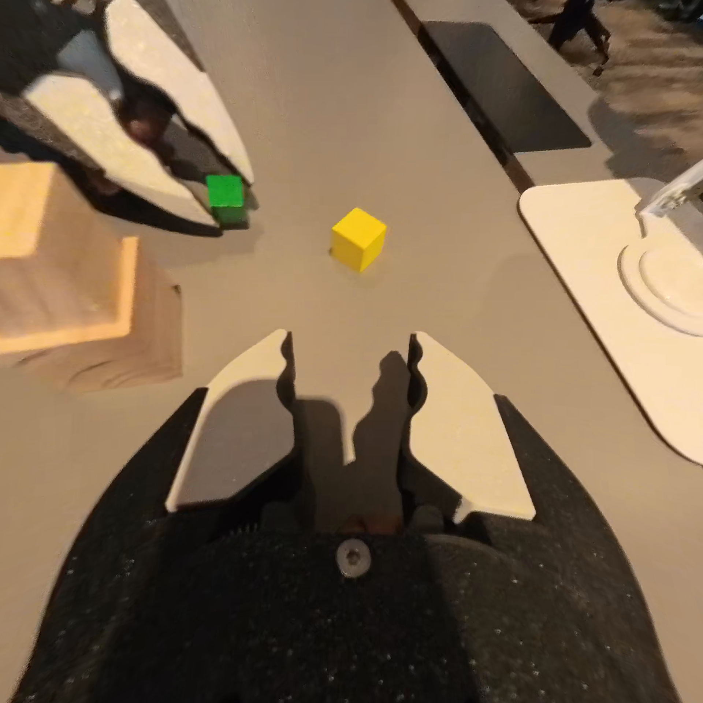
Do you think the dark panel seen at column 506, row 87 or the point at column 524, row 227 is closer to the camera? the point at column 524, row 227
how about the white base plate seen at column 593, row 285, is it farther than 100 millimetres from the camera
Write 1 for yes and 0 for no. 1
As seen in the photo, which lies farther from the camera: the point at column 690, row 75 or the yellow cube seen at column 358, row 238? the point at column 690, row 75
Given the point at column 30, row 224 and the point at column 368, row 96, return the one farther from the camera. the point at column 368, row 96
What's the distance from my viewpoint to the point at column 21, row 633? No need to be exact. Say it as you would aloud. one hundred thirteen millimetres
Roughly how far is the yellow cube seen at column 358, row 238 from the white base plate seen at column 593, row 285 in the actual scene? No need to be exact. Say it as you would aloud. one hundred seventy-four millimetres
